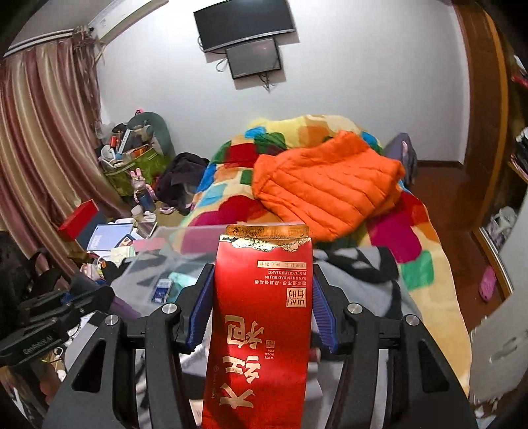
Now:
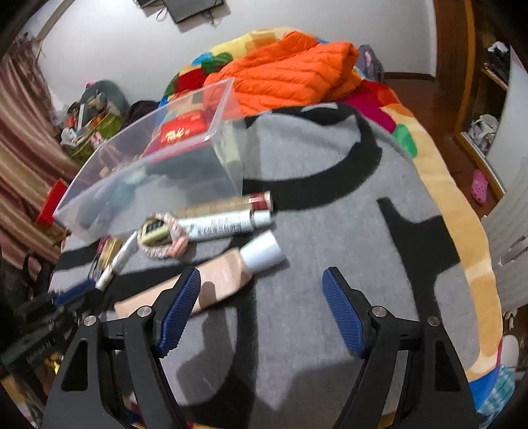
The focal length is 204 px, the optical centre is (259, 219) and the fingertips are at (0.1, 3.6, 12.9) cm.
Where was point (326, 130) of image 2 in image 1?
[366, 290]
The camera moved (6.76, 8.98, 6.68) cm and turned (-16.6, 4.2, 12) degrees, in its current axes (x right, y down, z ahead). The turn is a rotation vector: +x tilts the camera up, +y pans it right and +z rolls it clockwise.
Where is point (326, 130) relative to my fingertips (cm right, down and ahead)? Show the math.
In image 1: (366, 290)
Lens distortion: too large to triangulate
Depth by eye ≈ 19.1 cm
Right of the camera ≈ 6.9 cm
Down from the camera ≈ -9.2 cm
From the fingertips = (right, down, depth) - fingertips = (6.9, -9.2, 19.1) - (0.1, 3.6, 12.9) = (6.8, -12.8, 6.2) cm
If I closed now, would that point be between the fingertips? no
